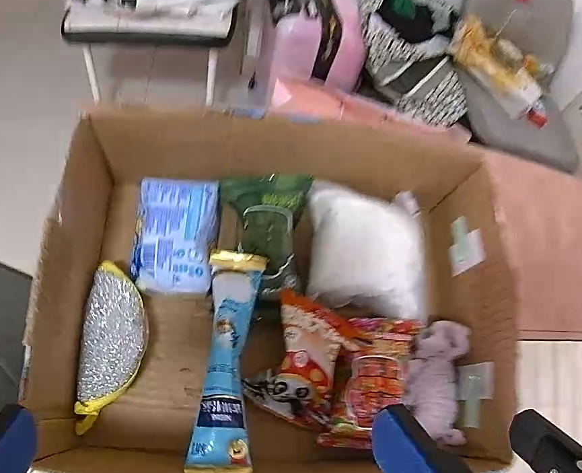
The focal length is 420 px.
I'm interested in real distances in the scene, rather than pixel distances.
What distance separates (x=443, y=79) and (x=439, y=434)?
3.150ft

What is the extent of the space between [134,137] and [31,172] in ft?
3.449

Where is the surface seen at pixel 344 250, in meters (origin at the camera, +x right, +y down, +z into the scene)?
(0.043, 0.011, 0.326)

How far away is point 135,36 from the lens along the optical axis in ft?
2.851

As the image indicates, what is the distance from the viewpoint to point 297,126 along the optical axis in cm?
30.6

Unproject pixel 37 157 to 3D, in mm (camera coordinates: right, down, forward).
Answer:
(-791, -279, 1123)

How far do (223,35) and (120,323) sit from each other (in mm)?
825

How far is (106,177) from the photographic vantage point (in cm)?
34.0

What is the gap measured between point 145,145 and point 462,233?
0.953 ft

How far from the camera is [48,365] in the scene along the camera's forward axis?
22.4cm

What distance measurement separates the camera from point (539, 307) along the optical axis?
0.430 metres

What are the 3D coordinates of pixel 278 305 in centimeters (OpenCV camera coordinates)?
(-0.9, 5.6, 33.3)

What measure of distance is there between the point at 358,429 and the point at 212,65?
3.230ft

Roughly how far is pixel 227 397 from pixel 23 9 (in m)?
2.002

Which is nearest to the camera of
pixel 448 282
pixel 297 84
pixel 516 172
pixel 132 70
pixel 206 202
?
pixel 206 202

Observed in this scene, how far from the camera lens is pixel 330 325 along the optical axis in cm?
30.7

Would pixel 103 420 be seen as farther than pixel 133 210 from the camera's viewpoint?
No

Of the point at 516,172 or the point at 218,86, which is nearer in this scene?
the point at 516,172

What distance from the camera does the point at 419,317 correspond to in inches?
13.55

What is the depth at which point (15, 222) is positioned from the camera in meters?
1.027

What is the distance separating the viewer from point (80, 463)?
0.208m

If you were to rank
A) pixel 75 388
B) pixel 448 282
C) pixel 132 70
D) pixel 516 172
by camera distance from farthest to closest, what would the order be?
1. pixel 132 70
2. pixel 516 172
3. pixel 448 282
4. pixel 75 388
